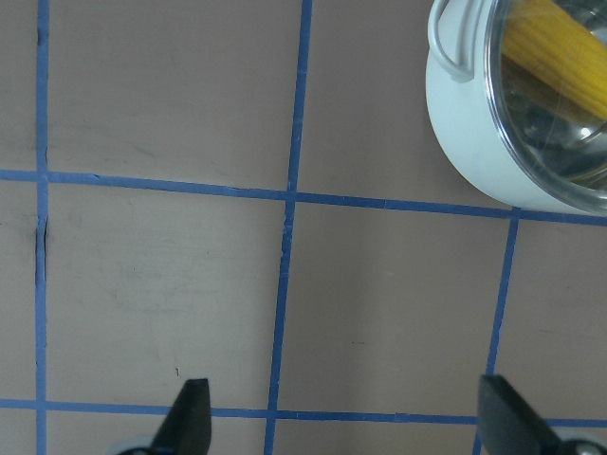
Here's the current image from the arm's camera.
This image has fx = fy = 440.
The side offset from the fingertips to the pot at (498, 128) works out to one hundred twenty-six millimetres to the right.
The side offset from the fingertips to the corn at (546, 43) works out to one hundred eighty-two millimetres to the right.
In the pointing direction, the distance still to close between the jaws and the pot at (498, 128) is one hundred sixty-seven millimetres.
